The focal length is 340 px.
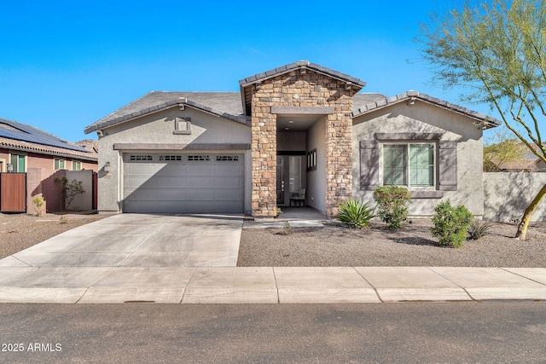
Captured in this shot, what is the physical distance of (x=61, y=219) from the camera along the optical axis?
456 inches

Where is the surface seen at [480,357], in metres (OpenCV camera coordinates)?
(2.14, 1.81, 3.55)

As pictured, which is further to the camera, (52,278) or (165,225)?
(165,225)

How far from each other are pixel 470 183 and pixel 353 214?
5371 millimetres

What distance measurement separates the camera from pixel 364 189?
1257cm

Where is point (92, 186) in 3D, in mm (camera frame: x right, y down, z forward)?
(-8332, 197, 15883)

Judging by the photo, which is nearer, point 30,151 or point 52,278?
point 52,278

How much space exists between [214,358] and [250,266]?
10.8 feet

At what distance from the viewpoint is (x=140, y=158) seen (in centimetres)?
1407

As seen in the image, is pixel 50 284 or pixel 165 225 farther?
pixel 165 225

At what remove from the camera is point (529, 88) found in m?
9.34

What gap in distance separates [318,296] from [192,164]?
9964 mm

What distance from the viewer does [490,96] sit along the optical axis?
10414mm

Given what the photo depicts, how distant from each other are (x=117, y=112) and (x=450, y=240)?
50.7ft

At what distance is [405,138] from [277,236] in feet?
21.2

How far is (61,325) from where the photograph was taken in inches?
169

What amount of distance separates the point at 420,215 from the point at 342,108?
16.0 ft

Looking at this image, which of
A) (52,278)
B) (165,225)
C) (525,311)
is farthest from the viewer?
(165,225)

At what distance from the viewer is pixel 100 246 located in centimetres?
820

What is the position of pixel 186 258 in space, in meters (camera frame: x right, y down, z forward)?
(-1.84, 1.63, 7.32)

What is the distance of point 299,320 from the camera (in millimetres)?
4453

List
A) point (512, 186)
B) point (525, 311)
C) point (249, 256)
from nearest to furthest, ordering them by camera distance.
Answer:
point (525, 311) < point (249, 256) < point (512, 186)

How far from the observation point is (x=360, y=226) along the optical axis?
1051 centimetres
